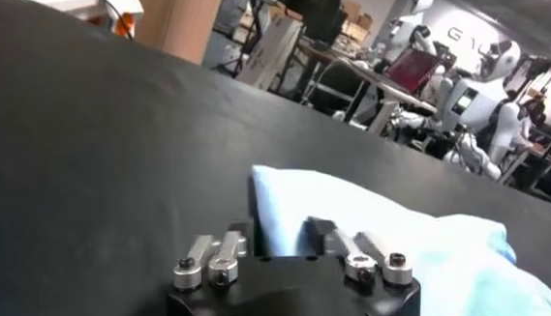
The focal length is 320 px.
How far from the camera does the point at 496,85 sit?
1793mm

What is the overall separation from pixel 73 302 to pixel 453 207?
1.557 ft

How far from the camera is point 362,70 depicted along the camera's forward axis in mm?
1826

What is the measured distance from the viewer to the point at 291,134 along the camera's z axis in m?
0.43

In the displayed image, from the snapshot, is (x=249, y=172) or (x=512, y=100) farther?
(x=512, y=100)

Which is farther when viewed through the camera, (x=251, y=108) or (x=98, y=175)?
(x=251, y=108)

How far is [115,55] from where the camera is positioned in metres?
0.41

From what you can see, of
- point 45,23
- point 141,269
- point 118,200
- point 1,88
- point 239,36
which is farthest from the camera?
point 239,36

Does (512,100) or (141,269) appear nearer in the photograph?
(141,269)

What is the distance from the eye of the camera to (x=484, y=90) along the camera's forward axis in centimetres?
179.2

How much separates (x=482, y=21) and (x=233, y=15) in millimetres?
4615

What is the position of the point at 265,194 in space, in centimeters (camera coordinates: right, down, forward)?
(-0.8, 3.0, 26.6)

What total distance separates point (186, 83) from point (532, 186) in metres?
3.24

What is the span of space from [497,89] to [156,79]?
1.99 meters

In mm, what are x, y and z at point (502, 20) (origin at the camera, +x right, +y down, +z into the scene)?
(4132, -2506, 5777)

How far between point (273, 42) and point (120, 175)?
7.953 ft

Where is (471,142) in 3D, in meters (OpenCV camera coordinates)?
(0.951, -0.076, 1.554)

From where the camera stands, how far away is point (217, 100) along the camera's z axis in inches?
16.87

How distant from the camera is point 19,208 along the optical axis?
169 millimetres

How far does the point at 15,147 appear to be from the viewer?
0.20 m

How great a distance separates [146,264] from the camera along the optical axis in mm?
174

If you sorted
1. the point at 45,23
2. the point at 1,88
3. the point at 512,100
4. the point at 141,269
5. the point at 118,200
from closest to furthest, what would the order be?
the point at 141,269, the point at 118,200, the point at 1,88, the point at 45,23, the point at 512,100

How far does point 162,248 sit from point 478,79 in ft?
7.02
